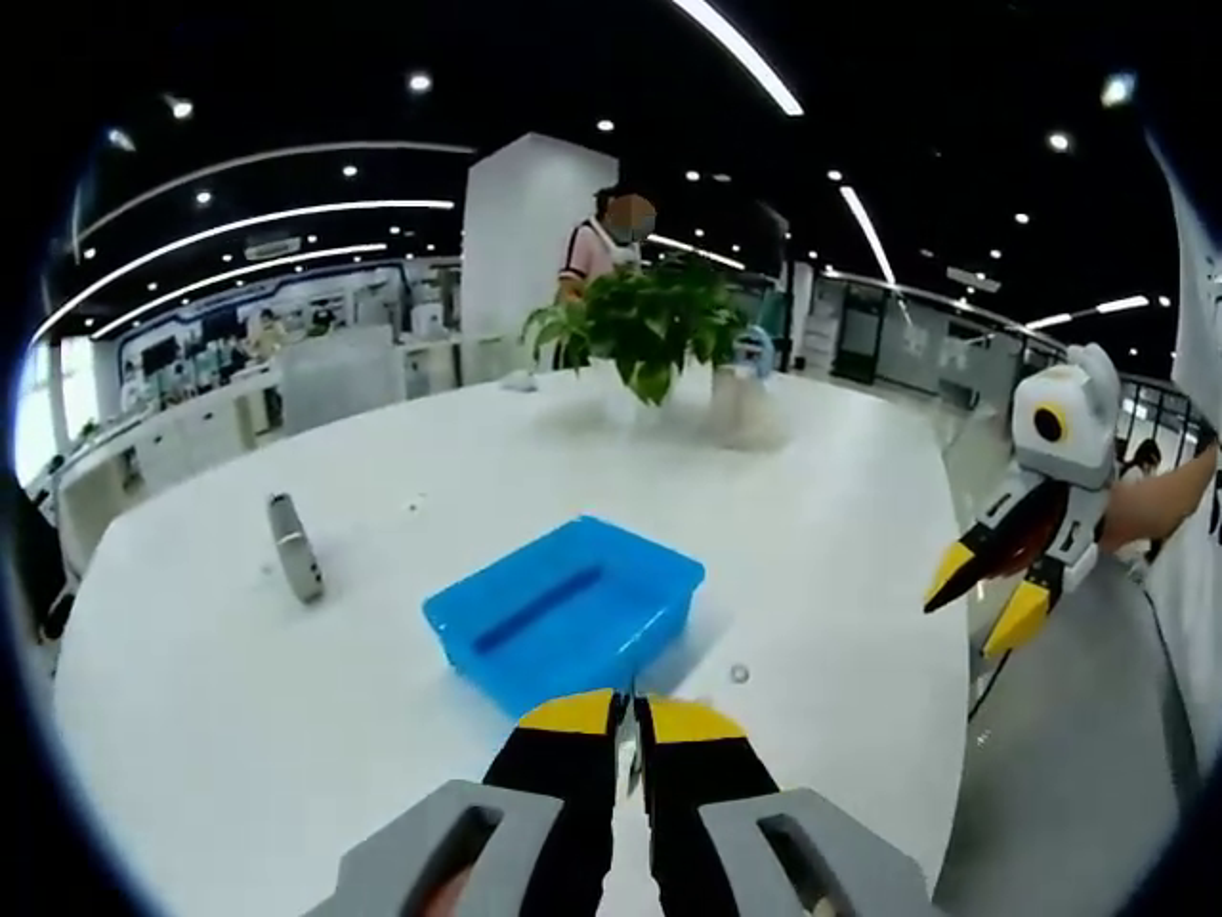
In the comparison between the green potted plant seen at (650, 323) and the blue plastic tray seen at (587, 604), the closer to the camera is the blue plastic tray.
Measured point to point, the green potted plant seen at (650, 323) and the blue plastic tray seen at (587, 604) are 0.433 meters apart.
